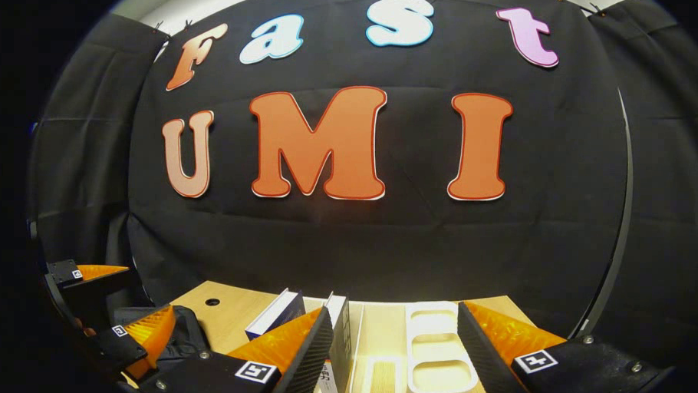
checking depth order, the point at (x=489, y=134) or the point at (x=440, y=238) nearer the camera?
point at (x=489, y=134)
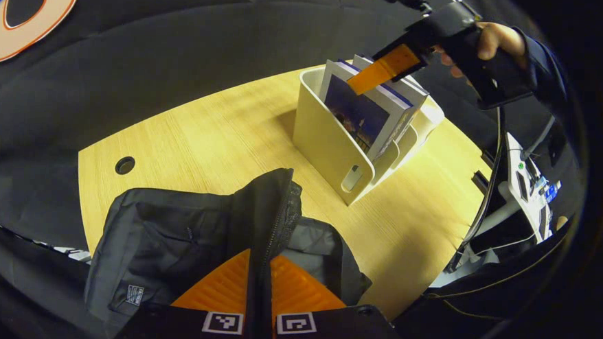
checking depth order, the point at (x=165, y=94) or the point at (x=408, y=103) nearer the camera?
point at (x=408, y=103)
